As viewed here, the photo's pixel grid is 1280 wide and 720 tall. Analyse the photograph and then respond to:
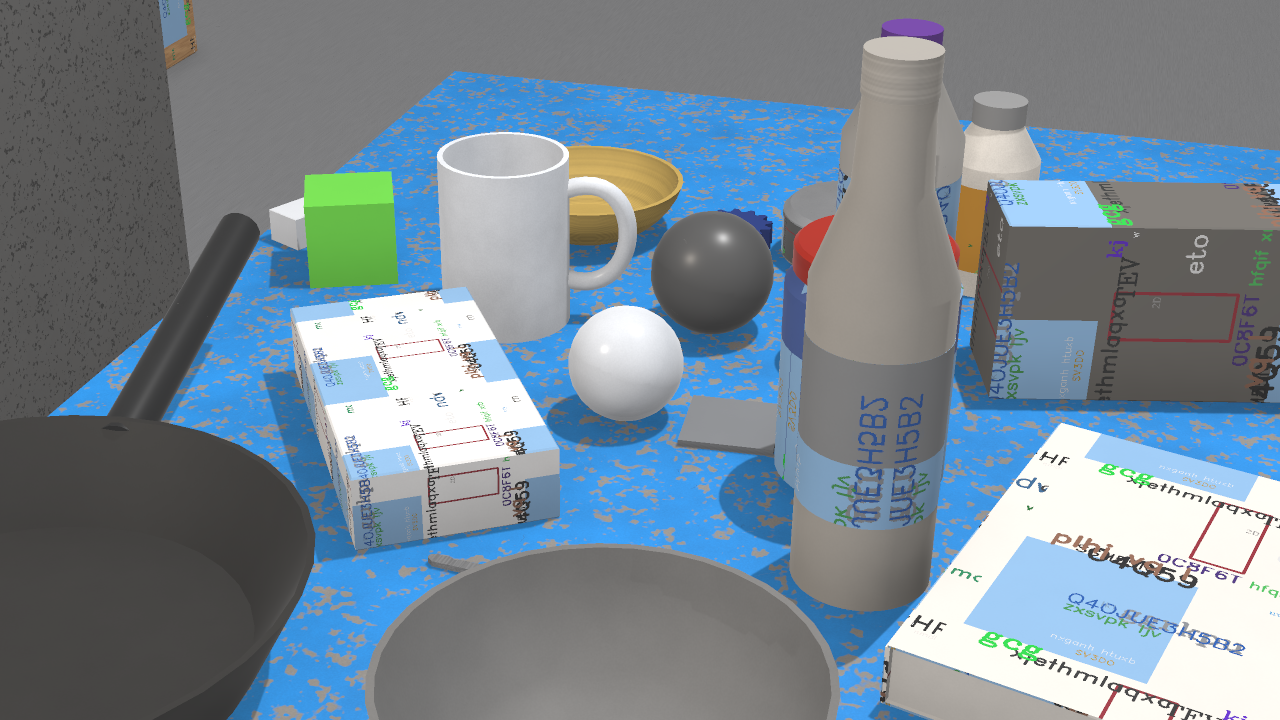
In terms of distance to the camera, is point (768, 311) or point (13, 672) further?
point (768, 311)

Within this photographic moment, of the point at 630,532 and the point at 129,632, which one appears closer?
the point at 129,632

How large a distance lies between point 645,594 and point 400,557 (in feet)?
0.45

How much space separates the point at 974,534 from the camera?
71.6 centimetres

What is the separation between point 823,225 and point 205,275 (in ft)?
1.00

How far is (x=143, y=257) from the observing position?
4.698 ft

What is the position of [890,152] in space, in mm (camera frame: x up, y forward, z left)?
(77, 637, -93)

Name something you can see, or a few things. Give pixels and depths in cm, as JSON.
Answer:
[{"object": "cube", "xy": [350, 229], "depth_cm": 97.5}, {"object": "ball", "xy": [712, 272], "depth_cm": 90.0}]

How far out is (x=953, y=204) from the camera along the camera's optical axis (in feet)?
2.82

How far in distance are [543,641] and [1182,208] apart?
0.41 m

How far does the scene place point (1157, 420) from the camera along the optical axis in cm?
86.2

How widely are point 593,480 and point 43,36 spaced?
67.6cm

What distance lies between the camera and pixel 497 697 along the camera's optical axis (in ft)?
2.10

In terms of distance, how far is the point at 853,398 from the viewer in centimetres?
67.0

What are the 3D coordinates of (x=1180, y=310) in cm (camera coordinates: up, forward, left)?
(2.5, 85.5, -26.9)

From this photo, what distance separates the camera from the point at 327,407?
78.6cm

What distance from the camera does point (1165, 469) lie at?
2.512ft
